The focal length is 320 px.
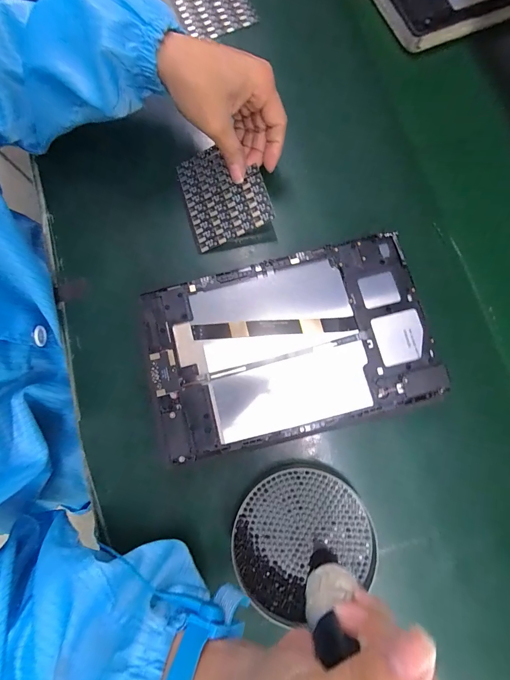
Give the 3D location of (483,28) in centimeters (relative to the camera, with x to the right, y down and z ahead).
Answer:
(26.7, -36.4, 35.1)

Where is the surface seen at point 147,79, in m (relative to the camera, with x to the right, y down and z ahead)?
(-0.084, -0.206, 0.243)

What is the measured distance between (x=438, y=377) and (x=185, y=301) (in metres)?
0.23

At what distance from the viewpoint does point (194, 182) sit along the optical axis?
0.32 metres

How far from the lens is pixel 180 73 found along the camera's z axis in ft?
0.77

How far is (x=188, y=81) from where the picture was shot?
0.23 meters

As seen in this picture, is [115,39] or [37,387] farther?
[37,387]

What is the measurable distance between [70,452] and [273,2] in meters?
0.67

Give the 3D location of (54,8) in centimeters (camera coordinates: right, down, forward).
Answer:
(-14.9, -24.8, 22.8)

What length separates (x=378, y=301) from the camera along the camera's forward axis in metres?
0.28

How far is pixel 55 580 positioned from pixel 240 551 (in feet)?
0.44

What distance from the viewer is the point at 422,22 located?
331 millimetres

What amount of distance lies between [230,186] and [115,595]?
34.6 cm

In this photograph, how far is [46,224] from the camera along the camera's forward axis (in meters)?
0.33

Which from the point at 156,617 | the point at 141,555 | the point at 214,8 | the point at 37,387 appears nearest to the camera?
the point at 156,617

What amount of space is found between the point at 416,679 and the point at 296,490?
159mm

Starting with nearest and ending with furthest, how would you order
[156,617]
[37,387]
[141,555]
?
1. [156,617]
2. [141,555]
3. [37,387]

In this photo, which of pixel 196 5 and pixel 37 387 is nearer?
pixel 37 387

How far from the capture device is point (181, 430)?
0.906 ft

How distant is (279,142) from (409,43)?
0.23 metres

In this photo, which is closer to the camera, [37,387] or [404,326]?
[404,326]

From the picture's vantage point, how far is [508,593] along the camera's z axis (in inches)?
10.85

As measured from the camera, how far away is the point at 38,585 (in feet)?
0.80
